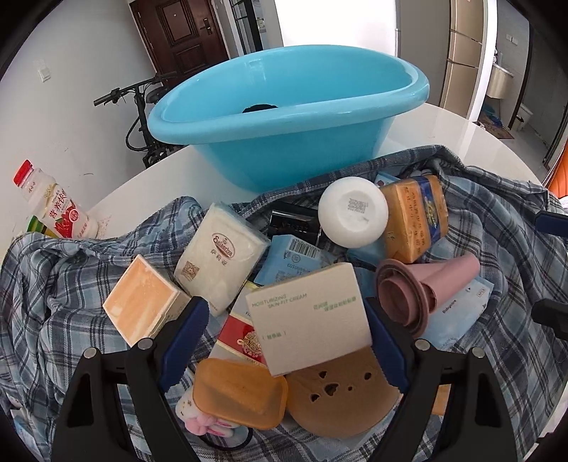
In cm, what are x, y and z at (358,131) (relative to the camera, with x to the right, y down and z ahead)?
(5.3, -7.7, 13.5)

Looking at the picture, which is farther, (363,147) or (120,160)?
(120,160)

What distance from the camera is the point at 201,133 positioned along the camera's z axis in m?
0.114

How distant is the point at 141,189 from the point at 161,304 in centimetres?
26.4

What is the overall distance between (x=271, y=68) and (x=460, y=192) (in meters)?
0.322

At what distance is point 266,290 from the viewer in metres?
0.094

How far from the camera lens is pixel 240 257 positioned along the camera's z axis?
15.2 cm

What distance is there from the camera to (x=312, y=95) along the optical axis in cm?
30.0

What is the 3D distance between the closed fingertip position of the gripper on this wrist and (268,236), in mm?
56

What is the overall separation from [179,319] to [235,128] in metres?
0.102

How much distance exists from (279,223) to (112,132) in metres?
1.623

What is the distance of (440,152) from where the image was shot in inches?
6.15

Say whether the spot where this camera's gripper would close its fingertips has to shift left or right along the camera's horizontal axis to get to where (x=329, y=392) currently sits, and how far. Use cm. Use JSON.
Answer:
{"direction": "right", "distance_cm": 2.7}

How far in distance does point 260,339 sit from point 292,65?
373mm

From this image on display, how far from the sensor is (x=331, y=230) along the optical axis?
11.0 centimetres

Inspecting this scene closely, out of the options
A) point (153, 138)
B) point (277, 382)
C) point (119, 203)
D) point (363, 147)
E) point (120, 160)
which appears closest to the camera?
point (277, 382)

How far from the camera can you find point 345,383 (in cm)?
10.4

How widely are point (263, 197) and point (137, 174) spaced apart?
1.653 meters

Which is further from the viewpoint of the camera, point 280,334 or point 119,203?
point 119,203

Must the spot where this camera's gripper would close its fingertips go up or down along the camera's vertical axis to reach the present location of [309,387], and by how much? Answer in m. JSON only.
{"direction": "down", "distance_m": 0.058}

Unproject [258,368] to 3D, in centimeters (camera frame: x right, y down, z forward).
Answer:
(-1.6, 7.8, 11.5)

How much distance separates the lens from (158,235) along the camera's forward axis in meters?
0.199

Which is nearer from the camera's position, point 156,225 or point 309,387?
point 309,387

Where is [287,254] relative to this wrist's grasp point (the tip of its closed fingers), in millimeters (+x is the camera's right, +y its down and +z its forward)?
(3, -24, 20)

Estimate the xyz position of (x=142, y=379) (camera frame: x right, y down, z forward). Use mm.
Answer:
(-46, 45, 49)

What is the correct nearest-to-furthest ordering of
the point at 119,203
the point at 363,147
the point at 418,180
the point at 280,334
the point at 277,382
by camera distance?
the point at 280,334 → the point at 277,382 → the point at 418,180 → the point at 363,147 → the point at 119,203

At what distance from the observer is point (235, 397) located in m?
0.107
